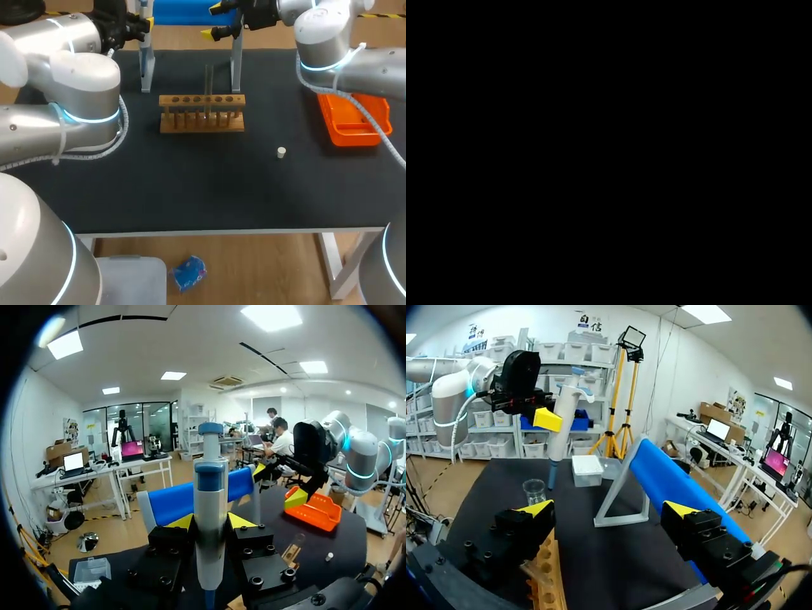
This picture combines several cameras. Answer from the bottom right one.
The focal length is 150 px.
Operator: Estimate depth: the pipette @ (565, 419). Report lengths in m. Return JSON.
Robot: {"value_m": 0.20}
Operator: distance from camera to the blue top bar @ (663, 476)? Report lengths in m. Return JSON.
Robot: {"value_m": 0.21}
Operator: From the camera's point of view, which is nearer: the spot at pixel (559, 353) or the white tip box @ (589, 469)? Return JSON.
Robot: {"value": "white tip box @ (589, 469)"}
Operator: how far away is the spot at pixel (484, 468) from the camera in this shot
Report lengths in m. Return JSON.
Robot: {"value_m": 0.52}
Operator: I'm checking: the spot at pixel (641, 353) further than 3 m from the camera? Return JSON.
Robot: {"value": false}
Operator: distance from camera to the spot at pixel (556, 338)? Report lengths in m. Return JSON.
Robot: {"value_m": 1.58}
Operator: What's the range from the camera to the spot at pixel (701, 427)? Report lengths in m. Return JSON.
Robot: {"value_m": 1.84}
